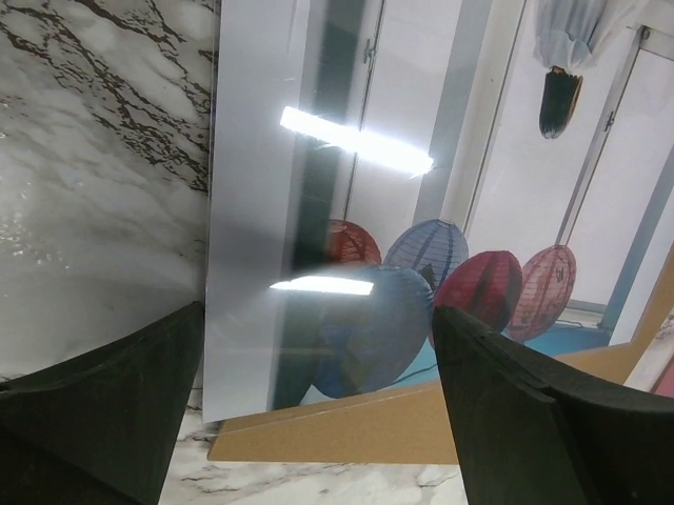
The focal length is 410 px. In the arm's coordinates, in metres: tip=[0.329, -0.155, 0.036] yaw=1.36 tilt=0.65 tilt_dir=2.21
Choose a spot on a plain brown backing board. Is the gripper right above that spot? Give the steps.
Plain brown backing board: at (398, 425)
Where the gripper would land: (302, 287)
Offset right in the image ≈ 0.052 m
Offset up in the image ≈ -0.096 m
Image right, in the arm's axes = (cos(yaw), sin(yaw)) = (cos(1.36), sin(1.36)) = (0.209, 0.978)
Image up, in the arm's axes = (-sin(yaw), cos(yaw)) = (-0.978, 0.209)
Move = offset right * image right + offset up * image up = 0.052 * (0.209, 0.978) + (-0.096) * (-0.978, 0.209) = (0.105, 0.031) m
Target = tip + move = (0.329, -0.155) + (0.105, 0.031) = (0.434, -0.124) m
Length of the move = sqrt(0.105^2 + 0.031^2) = 0.109 m
Lined up (within 0.02 m)? 0.109 >= 0.02, so no
